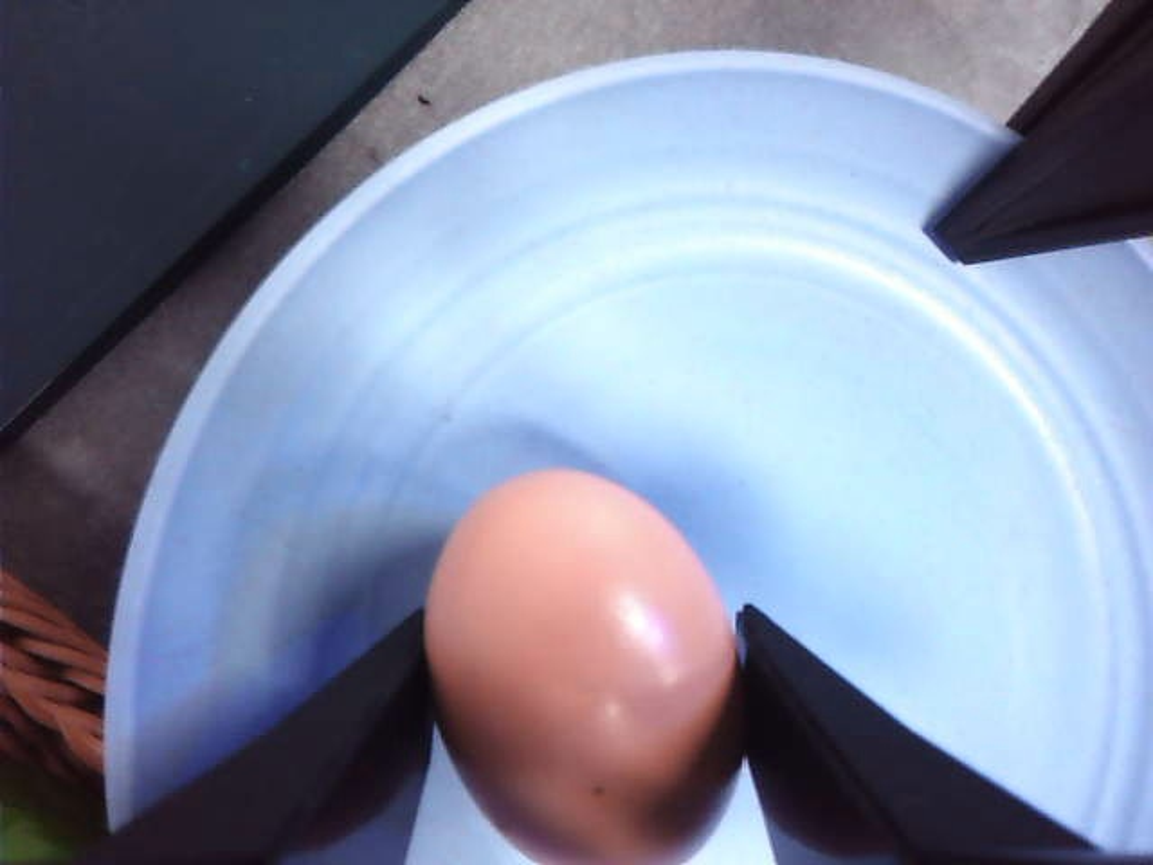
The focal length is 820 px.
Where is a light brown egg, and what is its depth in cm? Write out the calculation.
Pixel: (582, 647)
Edge pixels: (433, 677), (735, 659)
Size in pixels = sqrt((735 - 433)^2 + (677 - 659)^2) = 303 px
Physical size: about 3.9 cm
Distance = focal length * physical size / size in pixels = 820 * 3.9 / 303 = 10.6 cm
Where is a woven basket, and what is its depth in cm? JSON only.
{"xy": [54, 667], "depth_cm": 16.4}
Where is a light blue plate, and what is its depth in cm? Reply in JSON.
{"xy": [658, 274], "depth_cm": 15.2}
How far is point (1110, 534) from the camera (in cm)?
15.6
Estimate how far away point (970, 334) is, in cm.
15.8
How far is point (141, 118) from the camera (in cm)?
24.1
